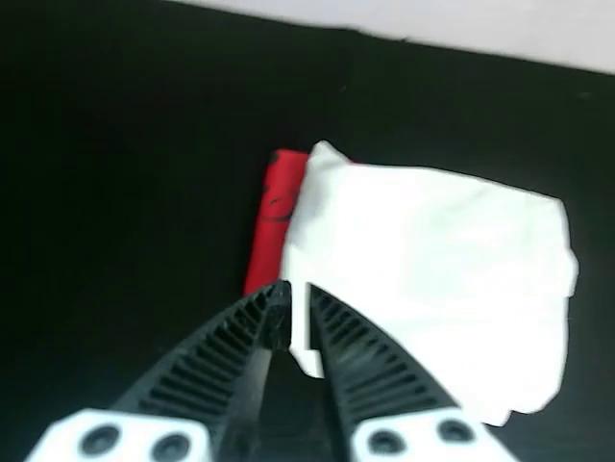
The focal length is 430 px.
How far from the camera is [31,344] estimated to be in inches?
10.19

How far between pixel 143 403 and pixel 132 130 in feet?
0.829

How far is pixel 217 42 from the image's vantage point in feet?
1.045

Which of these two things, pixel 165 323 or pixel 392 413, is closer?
pixel 392 413

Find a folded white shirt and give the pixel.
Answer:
(431, 278)

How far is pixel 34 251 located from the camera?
0.271m

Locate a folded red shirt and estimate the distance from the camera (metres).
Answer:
[274,225], 0.277 metres

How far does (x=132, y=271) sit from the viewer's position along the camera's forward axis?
0.905 ft

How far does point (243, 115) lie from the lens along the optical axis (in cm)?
30.9

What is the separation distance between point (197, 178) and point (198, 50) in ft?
0.319

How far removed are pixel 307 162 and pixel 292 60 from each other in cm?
8.7

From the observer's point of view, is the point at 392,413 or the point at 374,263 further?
the point at 374,263

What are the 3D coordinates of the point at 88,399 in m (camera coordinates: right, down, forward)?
(-0.135, 0.099, 0.257)

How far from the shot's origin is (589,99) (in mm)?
350

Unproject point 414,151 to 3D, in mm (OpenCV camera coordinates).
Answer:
(71, -59, 320)

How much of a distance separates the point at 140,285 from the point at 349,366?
0.214 m

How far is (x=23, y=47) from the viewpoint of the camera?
298mm

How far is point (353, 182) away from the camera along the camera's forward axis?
258 millimetres
